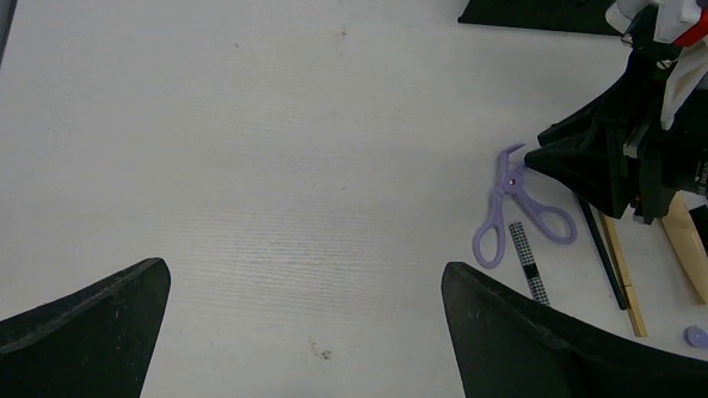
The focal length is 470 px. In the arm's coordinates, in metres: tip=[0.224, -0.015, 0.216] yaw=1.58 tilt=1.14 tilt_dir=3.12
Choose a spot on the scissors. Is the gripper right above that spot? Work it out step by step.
Scissors: at (509, 184)
Spot straight below the gripper: (296, 310)
Error right in the picture ≈ 0.175 m
Error up in the picture ≈ 0.103 m
Picture right, in the arm's axes = (cos(yaw), sin(yaw)) = (cos(1.58), sin(1.58)) = (-0.009, 1.000)
Picture up, in the arm's axes = (-sin(yaw), cos(yaw)) = (-1.000, -0.009)
Move = error right × picture right + error up × picture up = 0.175 × (-0.009, 1.000) + 0.103 × (-1.000, -0.009) = (-0.105, 0.174) m
New position = tip + move = (0.224, -0.015) + (-0.105, 0.174) = (0.119, 0.159) m
Distance to move = √((-0.105)² + 0.174²) = 0.203 m
Lined up (within 0.02 m)? 0.203 ≥ 0.02, so no
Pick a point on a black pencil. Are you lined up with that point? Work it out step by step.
Black pencil: at (593, 227)
Spot straight below the gripper: (296, 310)
Error right in the picture ≈ 0.243 m
Error up in the picture ≈ 0.068 m
Picture right, in the arm's axes = (cos(yaw), sin(yaw)) = (cos(1.58), sin(1.58)) = (-0.009, 1.000)
Picture up, in the arm's axes = (-sin(yaw), cos(yaw)) = (-1.000, -0.009)
Move = error right × picture right + error up × picture up = 0.243 × (-0.009, 1.000) + 0.068 × (-1.000, -0.009) = (-0.070, 0.242) m
New position = tip + move = (0.224, -0.015) + (-0.070, 0.242) = (0.154, 0.227) m
Distance to move = √((-0.070)² + 0.242²) = 0.252 m
Lined up (within 0.02 m)? 0.252 ≥ 0.02, so no
